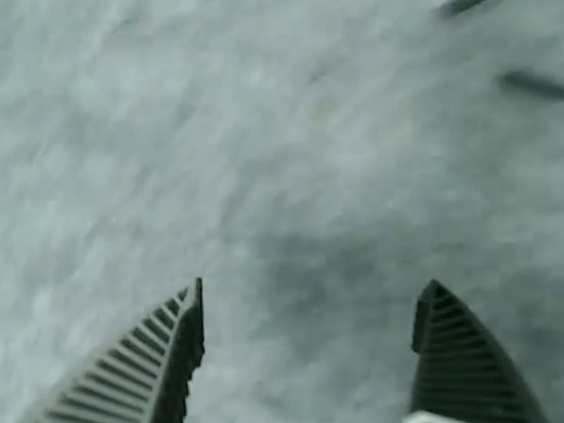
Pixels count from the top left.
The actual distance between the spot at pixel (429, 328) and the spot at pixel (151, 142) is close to 11.7 cm.
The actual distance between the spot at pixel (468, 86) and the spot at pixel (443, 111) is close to 1.3 cm.
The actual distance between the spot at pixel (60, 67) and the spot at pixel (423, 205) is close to 14.2 cm.
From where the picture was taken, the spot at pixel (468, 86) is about 17.6 cm away.
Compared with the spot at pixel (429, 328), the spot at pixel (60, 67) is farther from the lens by 7.1 cm.
